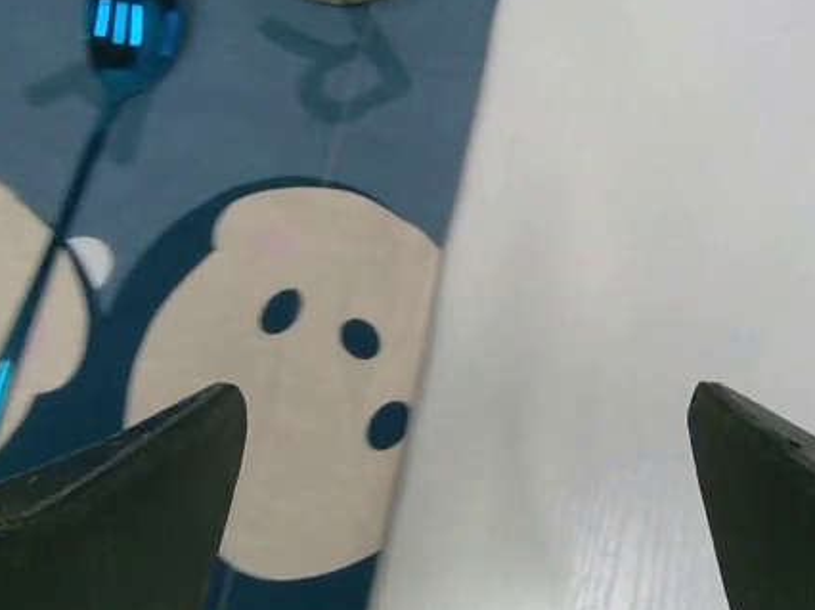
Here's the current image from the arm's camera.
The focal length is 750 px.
side-to-side offset of the dark spoon at (132, 18) from fingertips
Give it in cm. No need to be exact. Just the number. Positive means right.
=> -13
how far to the placemat at (261, 230) from the fingertips
Give it in cm. No need to be exact. Just the number.
=> 16
How far back from the lens is the dark spoon at (132, 18)? Give it in cm. No need to be exact. Just the number.
=> 28
